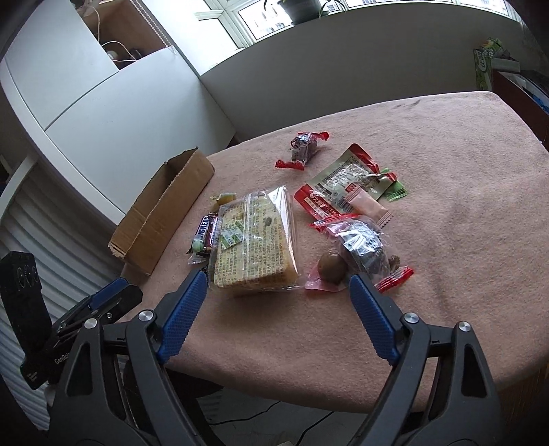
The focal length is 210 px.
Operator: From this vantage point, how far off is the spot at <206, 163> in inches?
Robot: 15.7
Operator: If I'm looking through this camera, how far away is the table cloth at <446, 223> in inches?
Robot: 5.6
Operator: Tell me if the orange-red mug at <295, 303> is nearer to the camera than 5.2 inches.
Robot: orange-red mug not found
